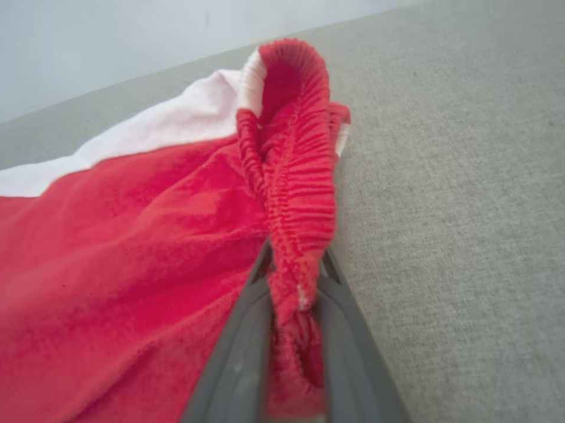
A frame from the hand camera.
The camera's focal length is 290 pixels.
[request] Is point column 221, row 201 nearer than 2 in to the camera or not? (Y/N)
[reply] N
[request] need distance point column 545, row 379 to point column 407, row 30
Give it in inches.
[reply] 9.6 in
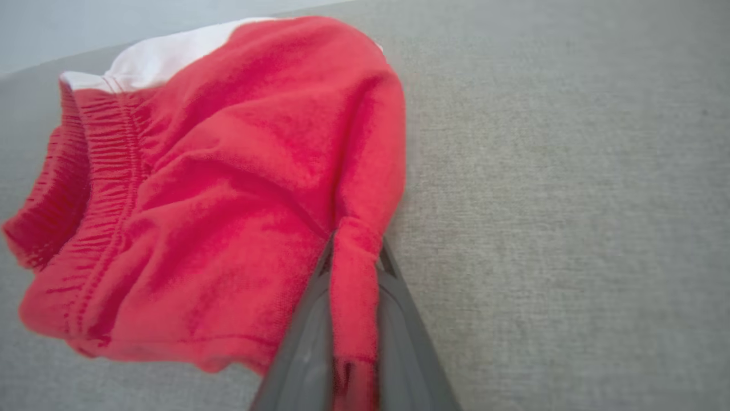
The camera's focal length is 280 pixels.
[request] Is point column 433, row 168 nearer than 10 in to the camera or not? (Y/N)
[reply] Y
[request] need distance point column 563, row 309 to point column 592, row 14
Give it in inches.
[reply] 8.8 in
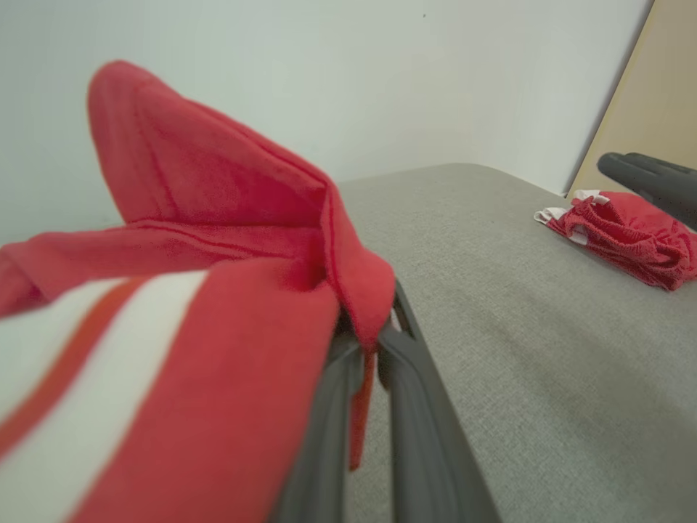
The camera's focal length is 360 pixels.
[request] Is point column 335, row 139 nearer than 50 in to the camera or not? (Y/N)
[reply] Y
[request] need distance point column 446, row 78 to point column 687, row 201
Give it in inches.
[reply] 22.2 in
